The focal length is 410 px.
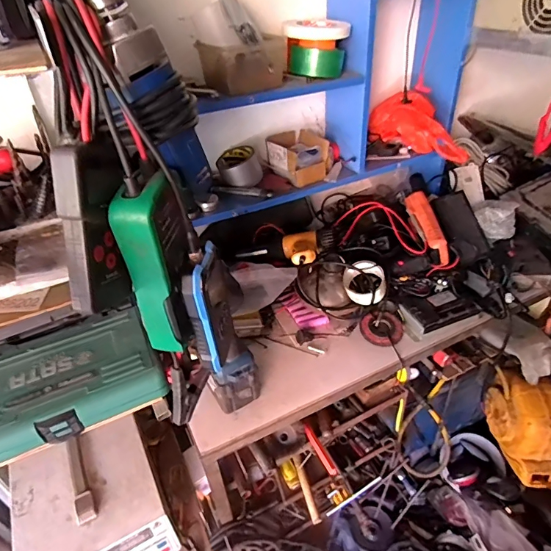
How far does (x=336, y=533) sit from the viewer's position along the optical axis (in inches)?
52.70

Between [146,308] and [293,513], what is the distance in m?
0.95

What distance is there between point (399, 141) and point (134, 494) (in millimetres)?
933

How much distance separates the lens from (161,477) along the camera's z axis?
795 millimetres

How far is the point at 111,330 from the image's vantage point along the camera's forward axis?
2.067 ft

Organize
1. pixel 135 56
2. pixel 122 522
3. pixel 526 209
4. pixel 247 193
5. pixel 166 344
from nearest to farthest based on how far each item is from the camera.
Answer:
1. pixel 135 56
2. pixel 166 344
3. pixel 122 522
4. pixel 247 193
5. pixel 526 209

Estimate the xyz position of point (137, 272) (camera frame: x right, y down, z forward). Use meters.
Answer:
(-0.129, -0.002, 0.388)

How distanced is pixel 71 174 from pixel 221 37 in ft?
1.91

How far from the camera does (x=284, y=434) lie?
0.88 m

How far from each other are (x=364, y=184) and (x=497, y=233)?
0.38 metres

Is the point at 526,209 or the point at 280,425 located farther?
the point at 526,209

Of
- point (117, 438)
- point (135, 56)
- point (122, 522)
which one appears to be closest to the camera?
point (135, 56)

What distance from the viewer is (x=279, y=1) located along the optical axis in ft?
2.77

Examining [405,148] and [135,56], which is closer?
[135,56]

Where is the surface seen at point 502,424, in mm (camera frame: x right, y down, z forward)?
(650, 427, 1187)

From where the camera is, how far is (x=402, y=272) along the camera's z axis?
2.948ft

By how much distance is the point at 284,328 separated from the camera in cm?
89.3

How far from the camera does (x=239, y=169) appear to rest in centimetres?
90.3

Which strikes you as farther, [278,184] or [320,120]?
[320,120]

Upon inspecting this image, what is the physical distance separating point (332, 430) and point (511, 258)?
0.55 metres

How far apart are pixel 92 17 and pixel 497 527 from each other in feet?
5.16

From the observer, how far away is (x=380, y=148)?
3.430 ft

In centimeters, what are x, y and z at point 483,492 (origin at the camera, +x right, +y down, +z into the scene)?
(65.1, 68.1, 129.8)
